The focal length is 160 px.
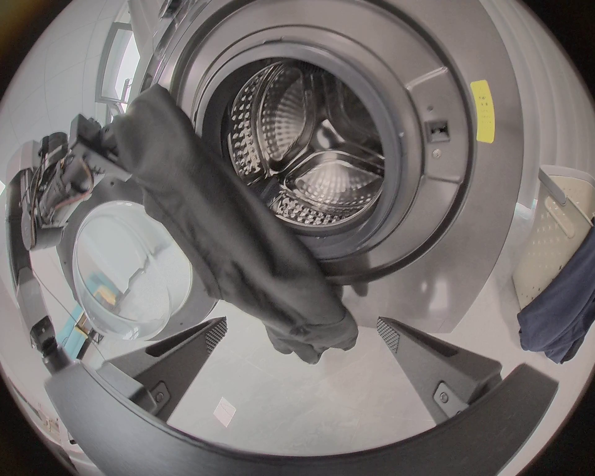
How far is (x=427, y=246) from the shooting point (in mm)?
172

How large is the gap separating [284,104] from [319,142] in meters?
0.15

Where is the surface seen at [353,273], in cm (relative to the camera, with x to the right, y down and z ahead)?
(9.8, 6.4, 27.2)

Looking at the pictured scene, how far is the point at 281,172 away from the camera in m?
0.54

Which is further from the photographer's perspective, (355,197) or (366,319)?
(355,197)

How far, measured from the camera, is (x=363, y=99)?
10.8 centimetres

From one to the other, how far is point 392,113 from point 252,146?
46.0 centimetres

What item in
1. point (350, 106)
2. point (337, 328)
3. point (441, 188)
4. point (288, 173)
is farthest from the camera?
point (288, 173)

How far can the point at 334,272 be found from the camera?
29.3cm

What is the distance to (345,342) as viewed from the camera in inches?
10.32

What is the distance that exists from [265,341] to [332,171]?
0.61 m

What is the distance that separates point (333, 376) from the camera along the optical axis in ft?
1.11

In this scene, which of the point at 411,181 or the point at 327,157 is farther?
the point at 327,157

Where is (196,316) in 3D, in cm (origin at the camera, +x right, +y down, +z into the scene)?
(-27.2, 21.4, 36.4)

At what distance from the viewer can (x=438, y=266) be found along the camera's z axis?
17.8 cm

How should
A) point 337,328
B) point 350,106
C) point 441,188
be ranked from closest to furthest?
point 441,188 → point 337,328 → point 350,106

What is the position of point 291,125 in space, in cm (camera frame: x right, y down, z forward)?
(-1.7, -32.7, 41.5)

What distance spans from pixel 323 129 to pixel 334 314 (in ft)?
1.43

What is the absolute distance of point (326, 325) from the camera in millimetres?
213

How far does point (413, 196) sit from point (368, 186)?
13.18 inches

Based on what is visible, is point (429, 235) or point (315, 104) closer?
point (429, 235)

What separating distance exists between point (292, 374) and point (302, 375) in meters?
0.03

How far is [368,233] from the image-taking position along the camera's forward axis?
0.674ft
